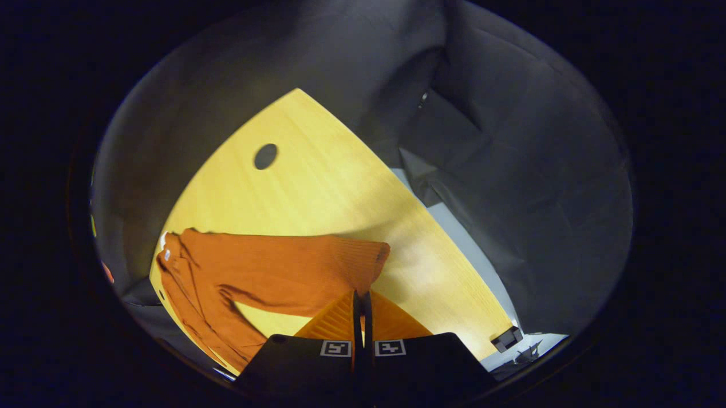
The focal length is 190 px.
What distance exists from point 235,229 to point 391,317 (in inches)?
12.76

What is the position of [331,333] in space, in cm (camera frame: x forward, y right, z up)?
(7.6, -1.7, -8.0)

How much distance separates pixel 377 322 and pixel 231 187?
377mm

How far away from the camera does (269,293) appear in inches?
9.63

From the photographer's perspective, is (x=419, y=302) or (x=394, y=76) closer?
(x=419, y=302)

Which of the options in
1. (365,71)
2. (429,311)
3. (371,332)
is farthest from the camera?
(365,71)

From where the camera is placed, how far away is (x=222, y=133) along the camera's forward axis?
292 mm

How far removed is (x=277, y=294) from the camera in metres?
0.243

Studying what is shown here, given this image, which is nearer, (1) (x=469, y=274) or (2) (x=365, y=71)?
(1) (x=469, y=274)

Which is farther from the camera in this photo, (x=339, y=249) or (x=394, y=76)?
(x=394, y=76)

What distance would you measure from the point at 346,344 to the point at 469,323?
10.52 inches

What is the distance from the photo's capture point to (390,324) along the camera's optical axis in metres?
0.087

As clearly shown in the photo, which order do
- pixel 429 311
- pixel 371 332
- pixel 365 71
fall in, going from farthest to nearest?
pixel 365 71, pixel 429 311, pixel 371 332

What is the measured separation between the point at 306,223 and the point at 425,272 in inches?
7.70

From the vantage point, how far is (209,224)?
0.296 metres

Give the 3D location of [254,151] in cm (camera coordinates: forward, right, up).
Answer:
(32.3, -22.7, 12.7)

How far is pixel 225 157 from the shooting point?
1.087 ft

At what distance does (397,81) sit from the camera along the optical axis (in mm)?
386

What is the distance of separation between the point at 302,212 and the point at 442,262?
0.748 ft

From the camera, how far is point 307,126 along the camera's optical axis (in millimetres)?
320

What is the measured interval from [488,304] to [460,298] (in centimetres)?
6.0

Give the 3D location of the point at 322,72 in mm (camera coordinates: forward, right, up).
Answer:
(284, -85, 315)

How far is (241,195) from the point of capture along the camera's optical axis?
30.1 centimetres
